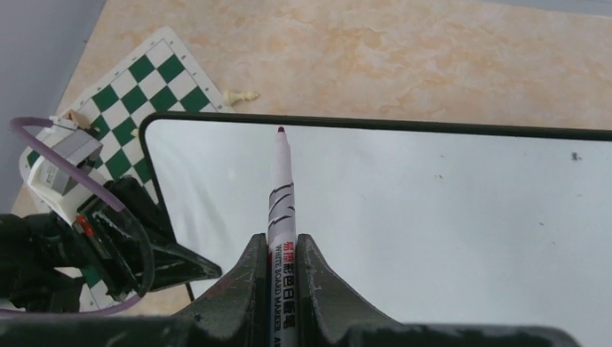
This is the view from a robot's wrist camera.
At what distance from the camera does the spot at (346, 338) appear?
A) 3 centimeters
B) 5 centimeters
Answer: A
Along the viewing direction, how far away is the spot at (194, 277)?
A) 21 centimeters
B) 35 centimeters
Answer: B
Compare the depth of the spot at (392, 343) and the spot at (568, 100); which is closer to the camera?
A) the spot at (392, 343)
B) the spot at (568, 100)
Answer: A
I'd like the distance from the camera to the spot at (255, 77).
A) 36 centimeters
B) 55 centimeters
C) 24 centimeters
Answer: B
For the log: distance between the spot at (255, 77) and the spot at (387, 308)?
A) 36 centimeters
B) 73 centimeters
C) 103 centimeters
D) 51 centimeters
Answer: A
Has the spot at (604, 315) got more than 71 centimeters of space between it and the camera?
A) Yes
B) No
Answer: B
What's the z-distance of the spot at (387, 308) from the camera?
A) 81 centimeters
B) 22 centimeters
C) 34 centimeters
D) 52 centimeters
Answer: C
